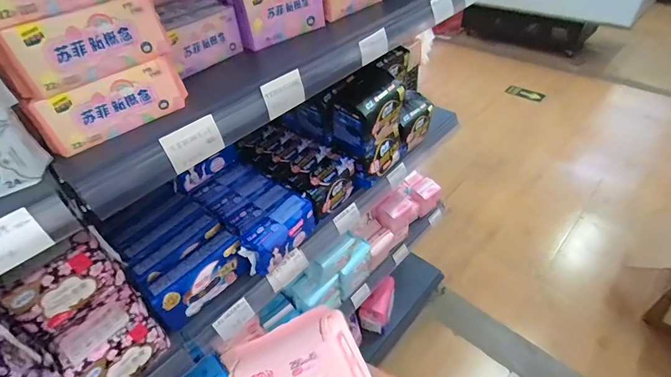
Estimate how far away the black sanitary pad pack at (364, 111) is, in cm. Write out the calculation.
Opposite edges: (366, 67), (366, 156)
Physical size ≈ 18.7 cm
Apparent size = 156 - 67 = 89 px
Focal length ≈ 360 px
Depth = focal length · physical size / apparent size = 360 · 18.7 / 89 = 75.6 cm
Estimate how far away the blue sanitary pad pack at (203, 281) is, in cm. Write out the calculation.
Opposite edges: (152, 309), (239, 245)
Physical size ≈ 19.3 cm
Apparent size = √((239 - 152)² + (309 - 245)²) = 108 px
Depth = focal length · physical size / apparent size = 360 · 19.3 / 108 = 64.3 cm
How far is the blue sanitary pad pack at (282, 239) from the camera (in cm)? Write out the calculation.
Opposite edges: (245, 258), (310, 202)
Physical size ≈ 16.4 cm
Apparent size = √((310 - 245)² + (258 - 202)²) = 86 px
Depth = focal length · physical size / apparent size = 360 · 16.4 / 86 = 68.7 cm
